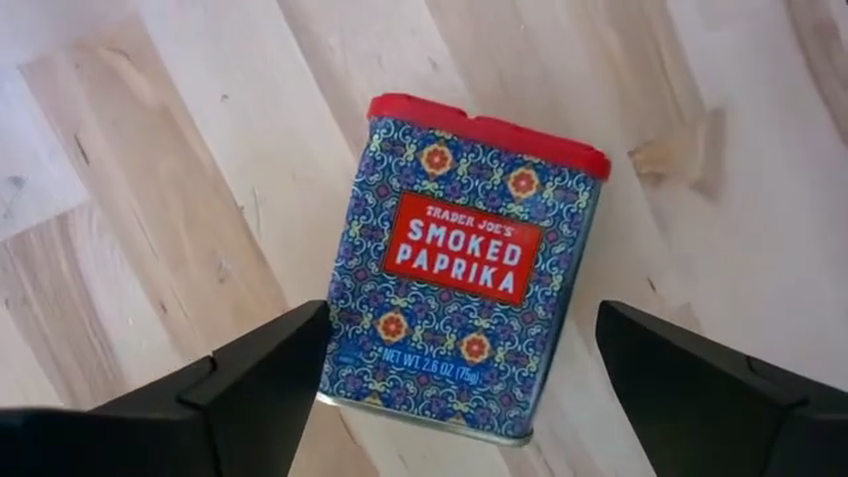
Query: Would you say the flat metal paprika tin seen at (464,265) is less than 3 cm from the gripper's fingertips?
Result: Yep
